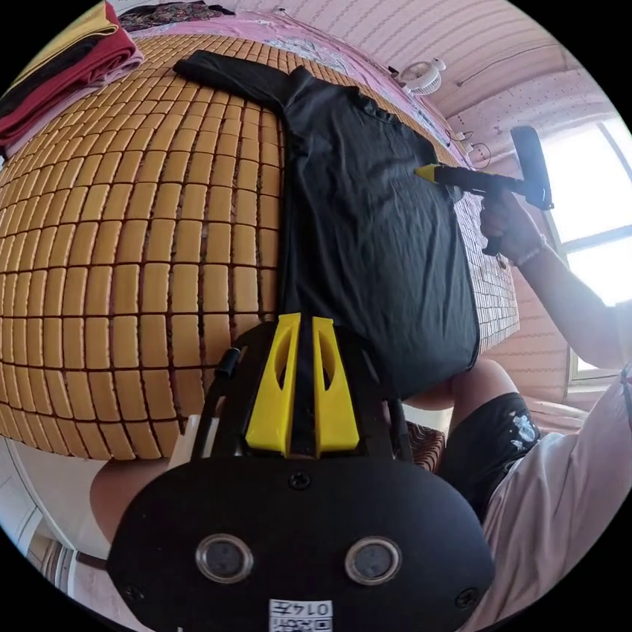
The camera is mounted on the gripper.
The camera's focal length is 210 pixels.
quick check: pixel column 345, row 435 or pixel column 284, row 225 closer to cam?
pixel column 345, row 435

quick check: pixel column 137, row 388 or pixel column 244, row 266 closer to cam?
pixel column 137, row 388

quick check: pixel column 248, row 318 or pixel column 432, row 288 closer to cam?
pixel column 248, row 318

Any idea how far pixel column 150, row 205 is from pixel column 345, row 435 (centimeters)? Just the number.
21.4

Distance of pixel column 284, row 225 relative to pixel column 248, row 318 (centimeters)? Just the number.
9.7

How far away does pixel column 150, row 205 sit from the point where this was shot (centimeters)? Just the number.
13.1

